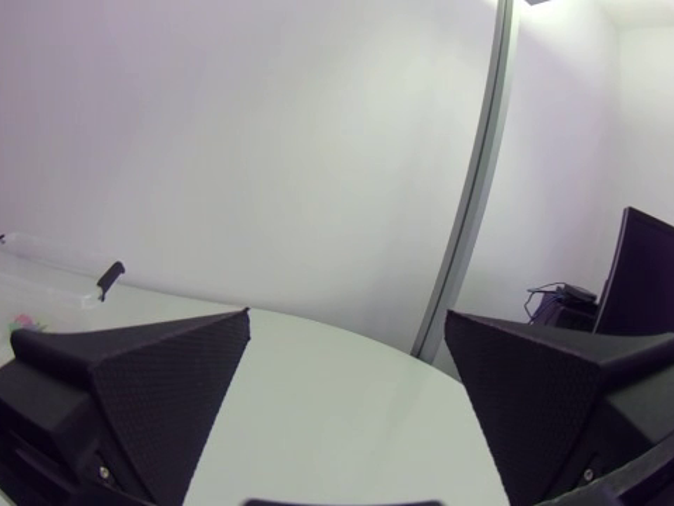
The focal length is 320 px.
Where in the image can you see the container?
[41, 274]

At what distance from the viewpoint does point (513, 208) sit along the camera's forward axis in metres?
1.047

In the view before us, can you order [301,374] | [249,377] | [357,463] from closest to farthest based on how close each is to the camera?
1. [357,463]
2. [249,377]
3. [301,374]

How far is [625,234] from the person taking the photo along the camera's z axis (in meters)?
0.586

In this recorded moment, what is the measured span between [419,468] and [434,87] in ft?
3.119

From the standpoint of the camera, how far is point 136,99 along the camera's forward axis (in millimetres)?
606

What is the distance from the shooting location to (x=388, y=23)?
730mm

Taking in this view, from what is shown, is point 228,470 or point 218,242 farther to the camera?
point 218,242

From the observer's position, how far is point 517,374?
6.1 cm

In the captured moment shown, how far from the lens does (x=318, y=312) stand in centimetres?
93.6

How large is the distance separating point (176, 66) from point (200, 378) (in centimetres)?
81.2

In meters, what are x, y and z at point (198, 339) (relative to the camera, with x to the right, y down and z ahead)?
(-0.034, 0.021, 0.072)

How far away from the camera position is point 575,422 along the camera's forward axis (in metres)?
0.040

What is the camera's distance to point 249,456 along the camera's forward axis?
0.373 m

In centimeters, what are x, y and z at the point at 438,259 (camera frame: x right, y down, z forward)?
(33.5, 2.3, 101.9)

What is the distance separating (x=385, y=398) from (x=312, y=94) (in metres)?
0.729

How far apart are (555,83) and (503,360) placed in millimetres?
1424

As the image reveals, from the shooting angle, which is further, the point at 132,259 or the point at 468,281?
the point at 468,281
